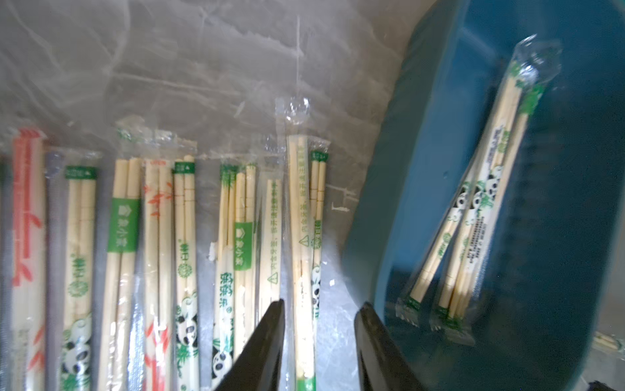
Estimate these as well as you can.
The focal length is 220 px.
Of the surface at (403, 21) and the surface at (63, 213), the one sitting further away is the surface at (403, 21).
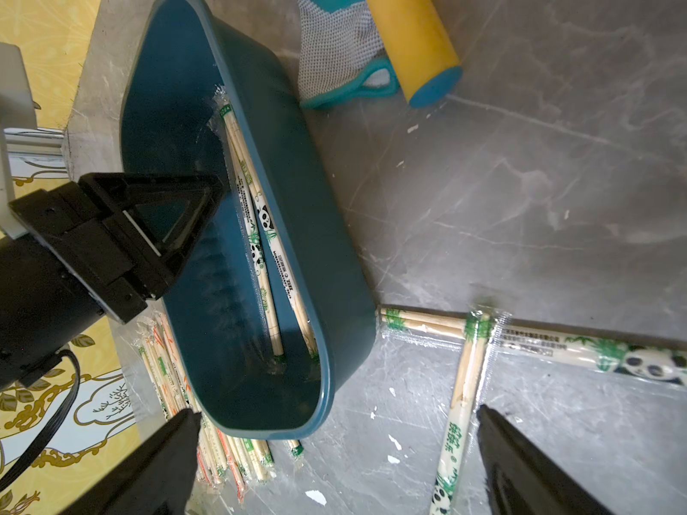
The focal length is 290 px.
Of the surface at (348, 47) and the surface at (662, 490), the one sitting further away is the surface at (348, 47).
